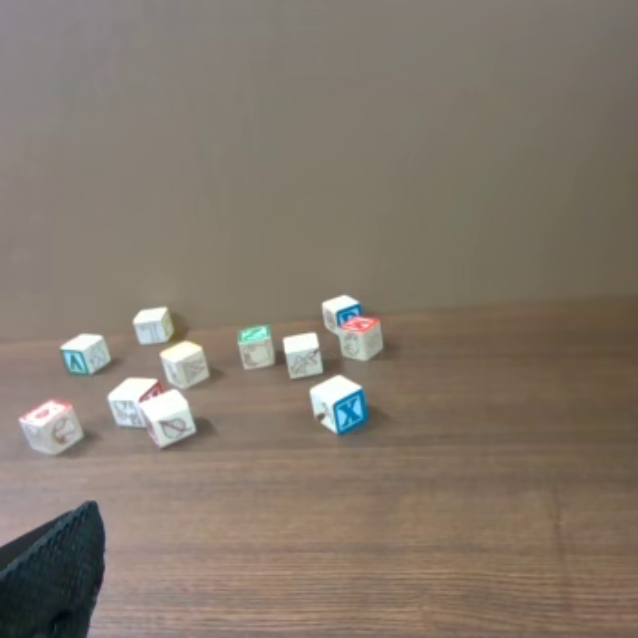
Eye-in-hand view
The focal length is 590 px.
Query: Checking: how far is the block seen at (x=339, y=396) from my camera right now?
A: 17.6 inches
B: 31.5 inches
Result: A: 17.6 inches
Query: If you want to line up with the cube seen at (x=133, y=390), is it a left or a right move?
A: left
B: right
Result: A: left
Query: how much further does the gripper need to advance to be level with the cube seen at (x=133, y=390)
A: 13.7 inches
B: 43.2 inches
C: 24.3 inches
Result: A: 13.7 inches
Query: Which way, and how far, should the hand shift sideways to be centered on the block seen at (x=339, y=396)?
A: right: 1.5 inches
B: left: 1.5 inches
Result: B: left: 1.5 inches
